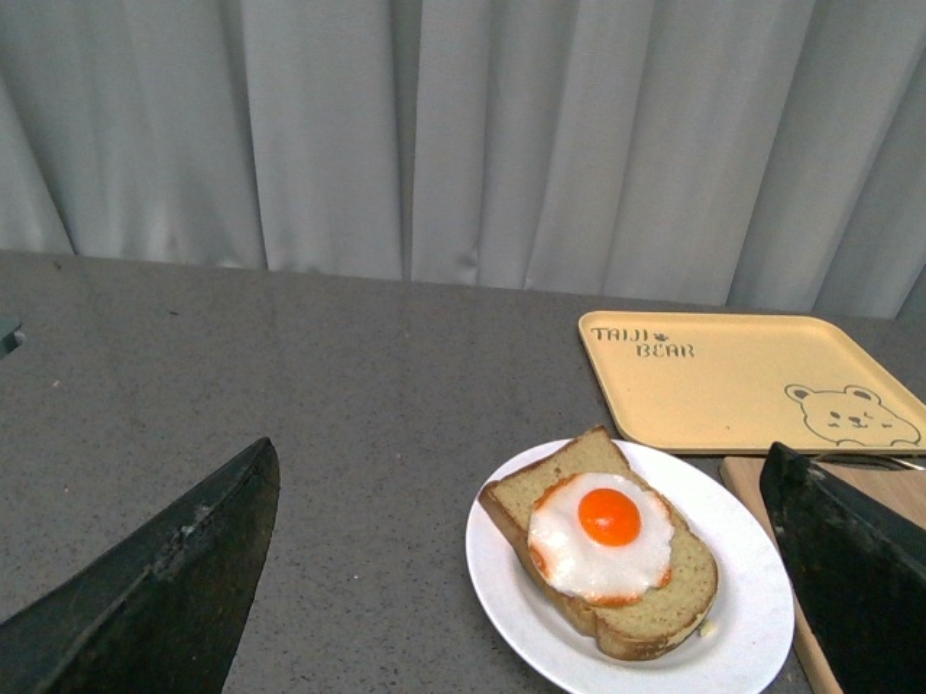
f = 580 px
**Question:** With respect to the gripper, is the bread located on the left or on the right? Answer in JSON.
**Answer:** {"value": "right"}

**Question:** Say how far the tool tip is from the fried egg. Measure in m. Roughly is fine. Answer in JSON.
**Answer:** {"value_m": 0.26}

**Question:** I'm trying to aim at the white plate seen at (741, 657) — tell me the sideways and up/down shift. Measure in m. Roughly is fine. Answer in JSON. Count right and up as positive.
**Answer:** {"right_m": 0.15, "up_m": -0.24}

**Question:** From the fingertips, how far forward (along the gripper axis) is the white plate (m)? Roughly is fine. Answer in JSON.
**Answer:** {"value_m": 0.11}

